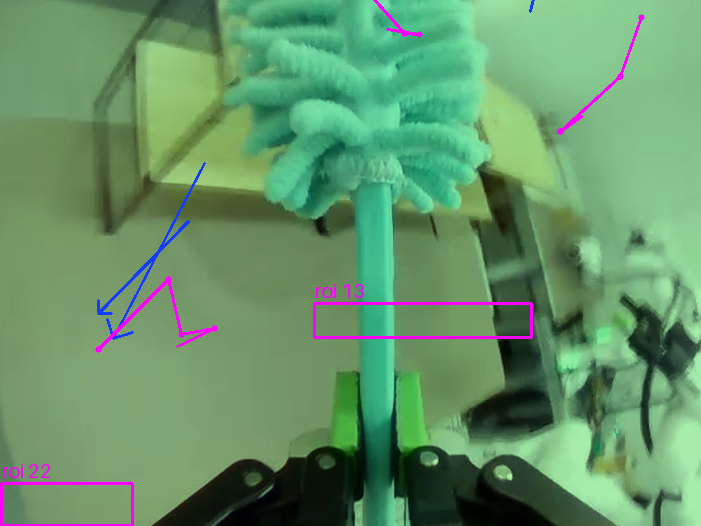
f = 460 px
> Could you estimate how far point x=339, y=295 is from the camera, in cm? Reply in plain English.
Looks like 84.9 centimeters.
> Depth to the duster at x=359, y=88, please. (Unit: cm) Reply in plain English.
Roughly 12.2 centimeters from the viewpoint.
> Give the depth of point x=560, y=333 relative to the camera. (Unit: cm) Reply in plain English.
Roughly 208.9 centimeters.
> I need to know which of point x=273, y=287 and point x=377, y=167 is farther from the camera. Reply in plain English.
I'd go with point x=273, y=287.
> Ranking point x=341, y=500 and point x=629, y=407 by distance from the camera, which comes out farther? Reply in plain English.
Point x=629, y=407, it's more distant.
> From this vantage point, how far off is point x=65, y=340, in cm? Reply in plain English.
About 48.5 centimeters from the camera.
